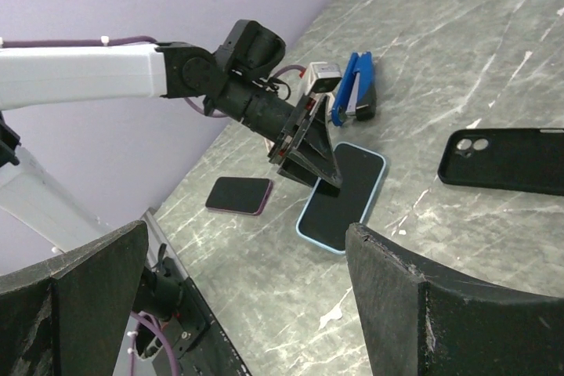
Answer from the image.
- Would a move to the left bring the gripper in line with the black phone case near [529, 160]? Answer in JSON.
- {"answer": false}
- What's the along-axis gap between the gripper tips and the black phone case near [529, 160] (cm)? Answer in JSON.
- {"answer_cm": 17.2}
